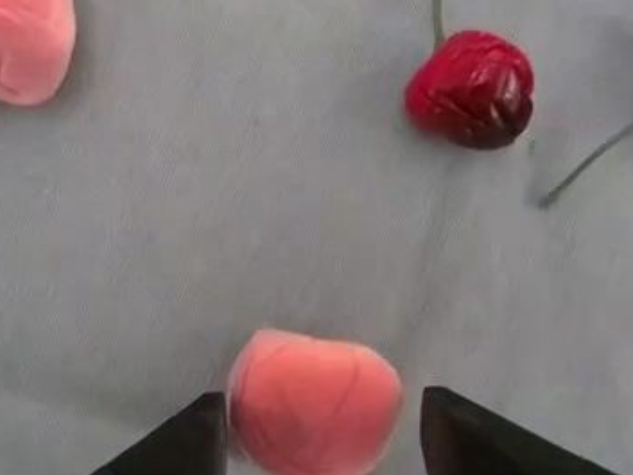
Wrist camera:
Input: the depth at the pink fruit? Round it.
Output: 11 cm
